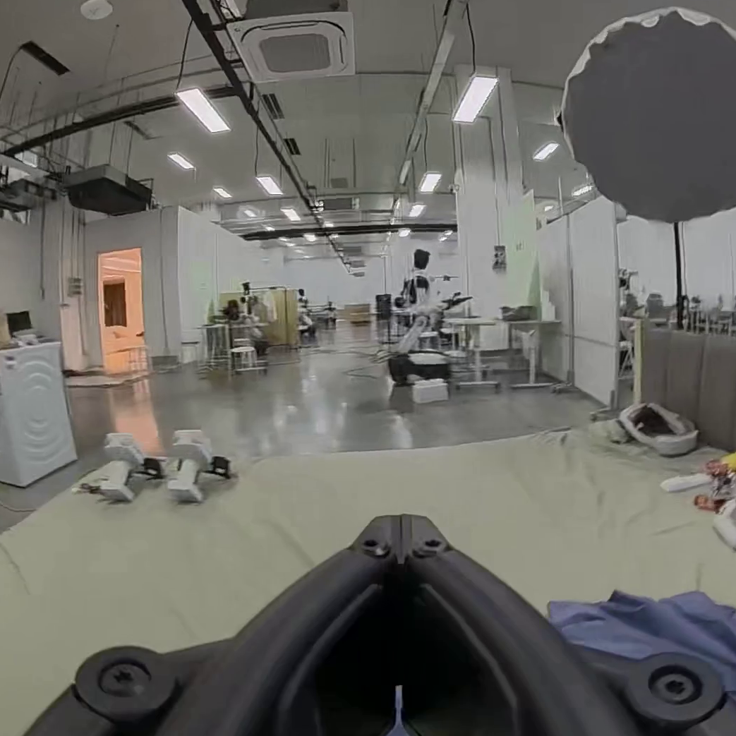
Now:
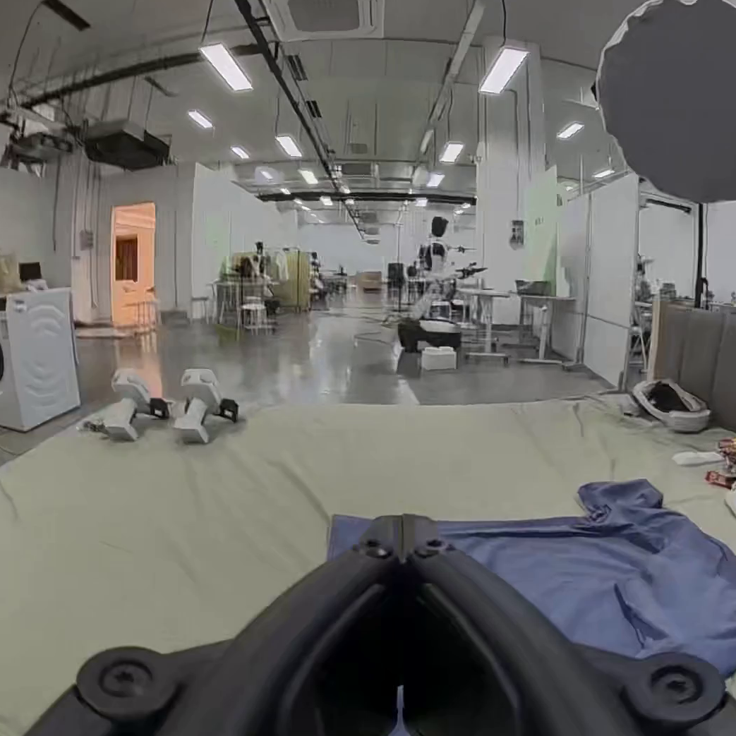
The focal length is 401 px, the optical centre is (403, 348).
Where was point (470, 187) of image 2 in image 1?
[451, 214]
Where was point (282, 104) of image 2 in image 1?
[260, 144]
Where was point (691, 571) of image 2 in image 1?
[680, 599]
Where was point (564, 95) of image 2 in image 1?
[538, 118]
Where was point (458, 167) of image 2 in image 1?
[437, 196]
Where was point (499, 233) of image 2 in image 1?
[482, 260]
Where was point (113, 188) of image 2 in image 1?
[98, 234]
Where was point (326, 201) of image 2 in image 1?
[310, 237]
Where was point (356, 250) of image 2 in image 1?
[343, 284]
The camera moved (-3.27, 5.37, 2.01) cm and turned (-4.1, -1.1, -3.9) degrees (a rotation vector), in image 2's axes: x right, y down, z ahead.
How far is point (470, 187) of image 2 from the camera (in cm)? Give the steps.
Match in image 1: (451, 214)
Lens distortion: too large to triangulate
Estimated depth ≈ 722.6 cm
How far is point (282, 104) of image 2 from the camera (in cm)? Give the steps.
Match in image 1: (260, 144)
Lens distortion: too large to triangulate
Estimated depth ≈ 618.5 cm
